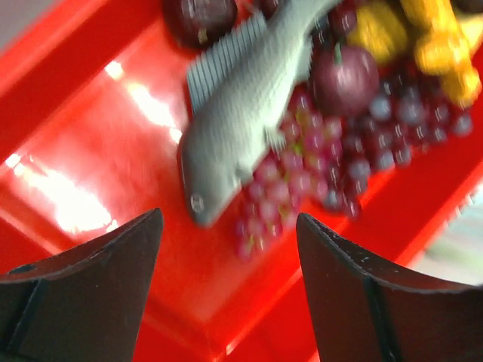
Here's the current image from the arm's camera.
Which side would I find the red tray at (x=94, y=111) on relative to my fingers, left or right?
Left for the red tray at (x=94, y=111).
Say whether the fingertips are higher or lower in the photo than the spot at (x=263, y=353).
In the photo, the fingertips appear higher than the spot at (x=263, y=353).
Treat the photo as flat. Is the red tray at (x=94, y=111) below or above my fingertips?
The red tray at (x=94, y=111) appears above the fingertips in the photo.
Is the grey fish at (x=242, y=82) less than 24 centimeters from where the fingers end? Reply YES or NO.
YES.
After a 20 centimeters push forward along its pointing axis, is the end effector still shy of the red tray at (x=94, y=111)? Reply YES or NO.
NO.
